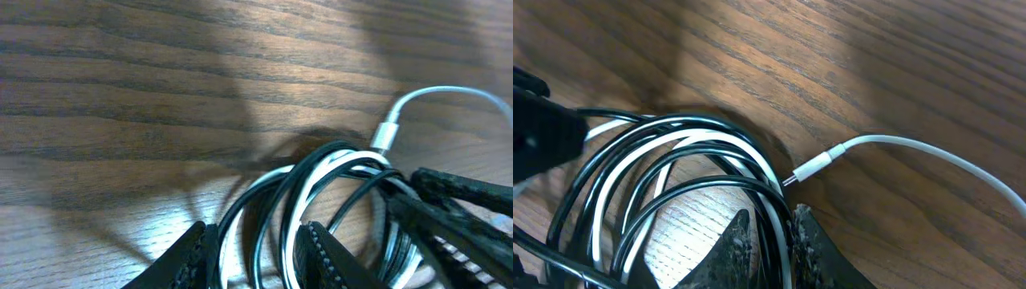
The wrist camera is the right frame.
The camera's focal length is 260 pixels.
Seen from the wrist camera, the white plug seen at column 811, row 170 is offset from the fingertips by 2 cm right.
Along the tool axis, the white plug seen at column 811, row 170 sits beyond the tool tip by 3 cm.
